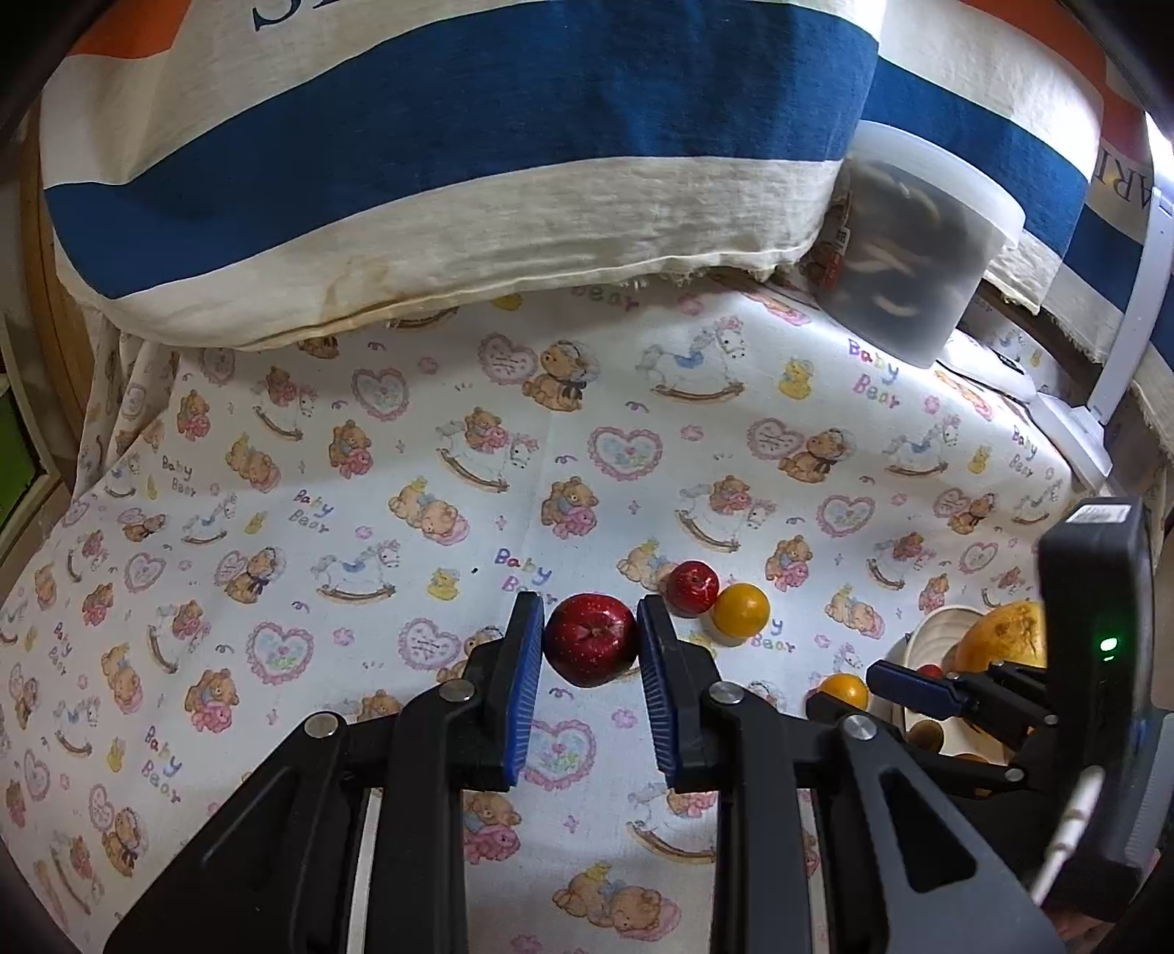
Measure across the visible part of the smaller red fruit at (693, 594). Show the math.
Real size: about 2.8 cm
Edge pixels: (677, 564), (704, 612)
Size in pixels = sqrt((704 - 677)^2 + (612 - 564)^2) = 55 px
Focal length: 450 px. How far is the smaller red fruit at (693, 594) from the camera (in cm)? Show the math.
Depth = focal length * real size / size in pixels = 450 * 2.8 / 55 = 22.9 cm
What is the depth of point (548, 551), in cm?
23.8
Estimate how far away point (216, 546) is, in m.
0.202
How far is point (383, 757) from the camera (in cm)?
6.3
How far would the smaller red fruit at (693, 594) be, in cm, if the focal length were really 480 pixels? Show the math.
Depth = focal length * real size / size in pixels = 480 * 2.8 / 55 = 24.4 cm
